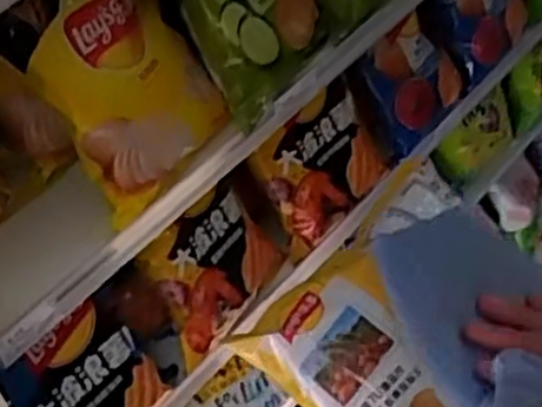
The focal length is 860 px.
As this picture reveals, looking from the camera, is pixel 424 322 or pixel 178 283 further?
pixel 178 283

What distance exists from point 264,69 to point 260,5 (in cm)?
4.9

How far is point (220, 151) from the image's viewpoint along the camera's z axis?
0.67 metres

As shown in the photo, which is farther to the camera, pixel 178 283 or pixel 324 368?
pixel 178 283

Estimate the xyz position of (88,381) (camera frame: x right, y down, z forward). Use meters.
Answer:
(-0.146, 0.142, 0.687)

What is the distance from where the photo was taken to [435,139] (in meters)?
0.98

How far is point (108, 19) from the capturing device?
1.940 feet

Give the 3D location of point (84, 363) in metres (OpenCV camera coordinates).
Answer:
(-0.149, 0.128, 0.683)

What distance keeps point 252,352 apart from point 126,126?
7.54 inches

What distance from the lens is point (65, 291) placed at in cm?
60.1

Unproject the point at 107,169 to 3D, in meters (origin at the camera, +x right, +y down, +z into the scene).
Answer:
(-0.116, -0.024, 0.605)

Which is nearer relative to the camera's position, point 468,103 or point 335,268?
point 335,268

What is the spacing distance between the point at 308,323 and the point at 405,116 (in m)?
0.48

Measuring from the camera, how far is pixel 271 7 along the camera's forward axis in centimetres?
65.9

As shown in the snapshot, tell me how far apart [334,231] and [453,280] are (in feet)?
1.21

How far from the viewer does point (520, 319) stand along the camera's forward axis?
478 millimetres

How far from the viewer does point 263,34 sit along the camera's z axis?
65.0 cm

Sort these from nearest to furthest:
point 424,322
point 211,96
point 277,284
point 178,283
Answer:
1. point 424,322
2. point 211,96
3. point 178,283
4. point 277,284

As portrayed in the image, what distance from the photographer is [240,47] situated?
2.073 feet

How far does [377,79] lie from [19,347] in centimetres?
47.7

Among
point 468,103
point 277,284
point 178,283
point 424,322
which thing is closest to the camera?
point 424,322

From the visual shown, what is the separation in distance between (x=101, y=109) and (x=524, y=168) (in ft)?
2.91

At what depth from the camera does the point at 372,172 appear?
35.78 inches
